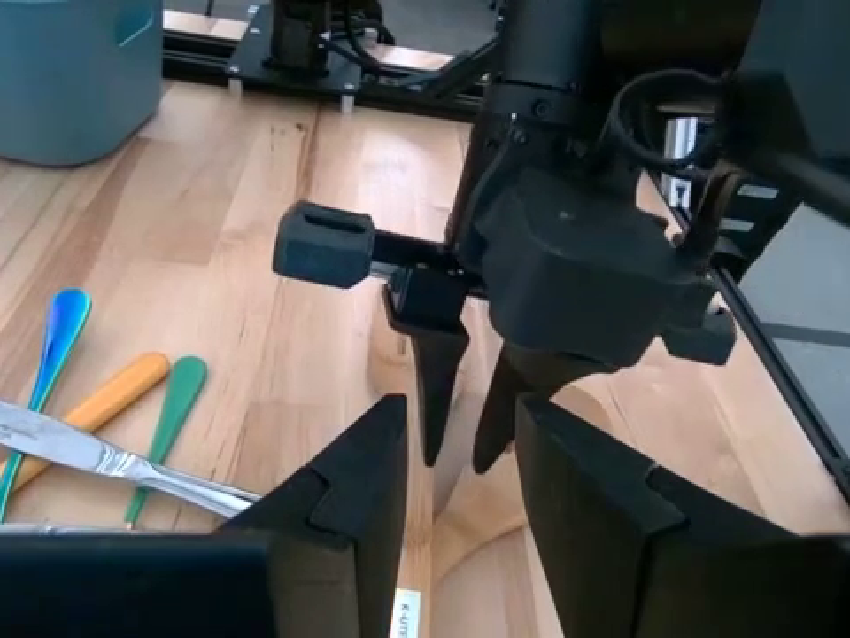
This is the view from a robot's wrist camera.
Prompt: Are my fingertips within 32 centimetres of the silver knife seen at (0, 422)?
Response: yep

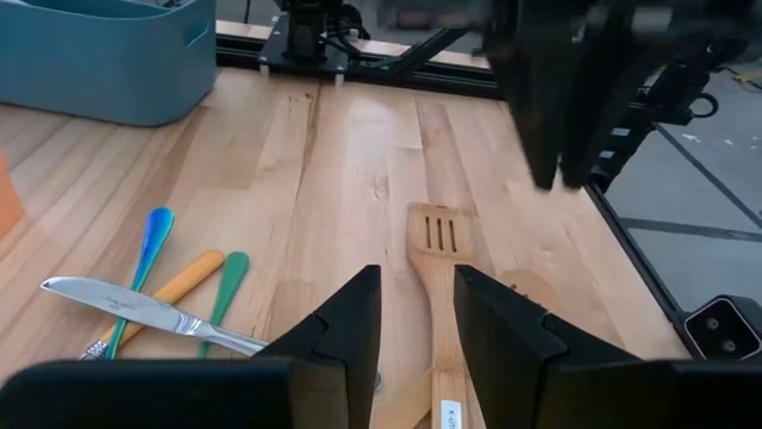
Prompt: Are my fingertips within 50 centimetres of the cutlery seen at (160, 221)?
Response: yep

